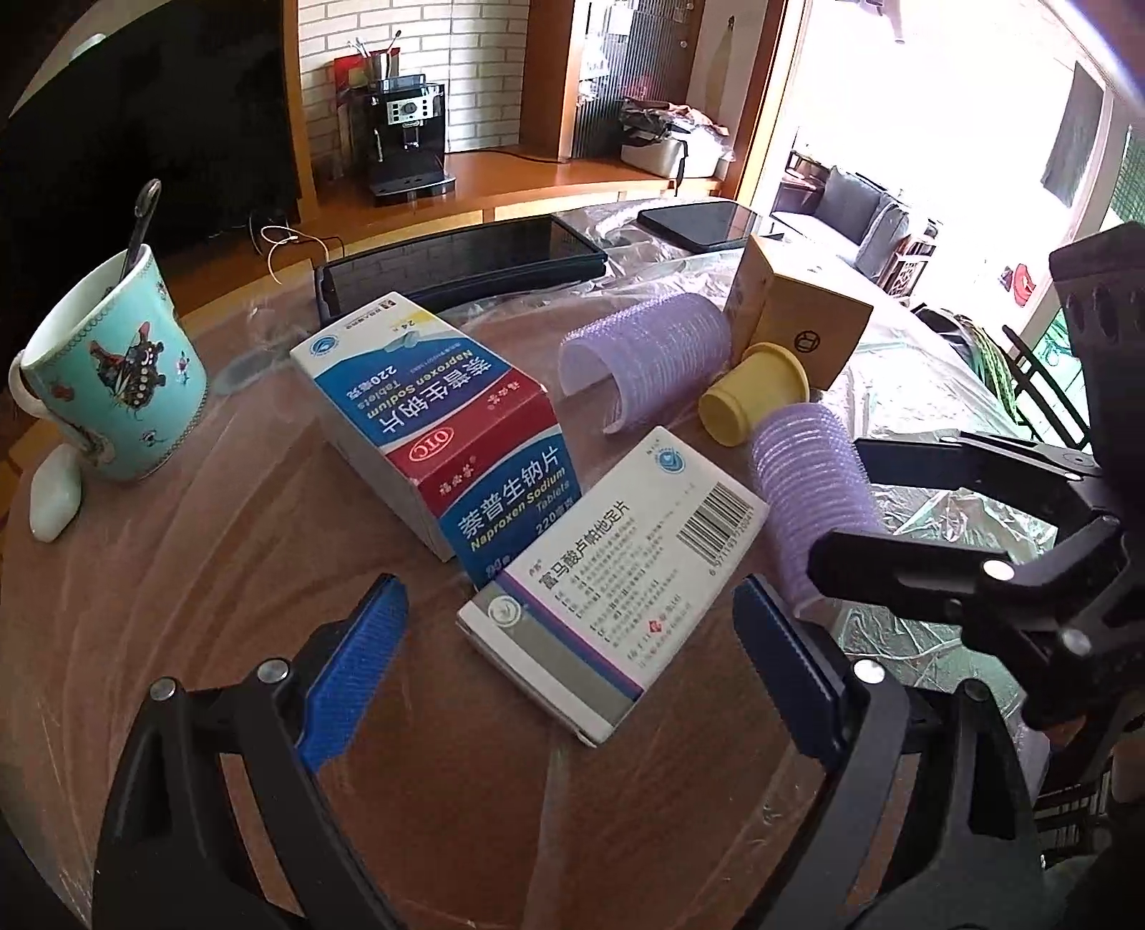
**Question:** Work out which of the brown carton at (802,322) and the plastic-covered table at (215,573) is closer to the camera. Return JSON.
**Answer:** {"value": "plastic-covered table"}

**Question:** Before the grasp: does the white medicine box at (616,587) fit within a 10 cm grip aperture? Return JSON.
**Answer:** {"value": true}

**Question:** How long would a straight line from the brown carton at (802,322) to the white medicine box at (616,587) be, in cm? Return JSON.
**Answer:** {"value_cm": 14.5}

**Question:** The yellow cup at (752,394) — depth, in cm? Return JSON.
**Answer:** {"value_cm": 15.4}

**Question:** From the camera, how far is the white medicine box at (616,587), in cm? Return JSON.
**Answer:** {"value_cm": 11.4}

